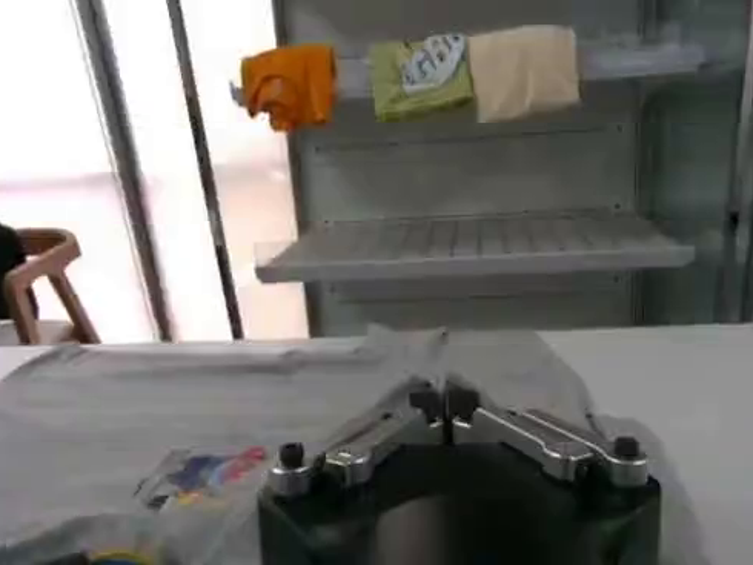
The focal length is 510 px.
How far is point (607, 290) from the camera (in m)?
1.378
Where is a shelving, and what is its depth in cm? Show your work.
Location: (589, 240)
Edge pixels: (282, 253), (669, 238)
Size in pixels = √((669 - 282)² + (253 - 238)²) = 387 px
Actual size ≈ 85.8 cm
Distance from the camera = focal length · actual size / size in pixels = 510 · 85.8 / 387 = 113.1 cm
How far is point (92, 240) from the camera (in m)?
1.830
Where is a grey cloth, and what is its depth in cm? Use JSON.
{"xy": [49, 444], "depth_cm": 39.0}
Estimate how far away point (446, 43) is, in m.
0.939
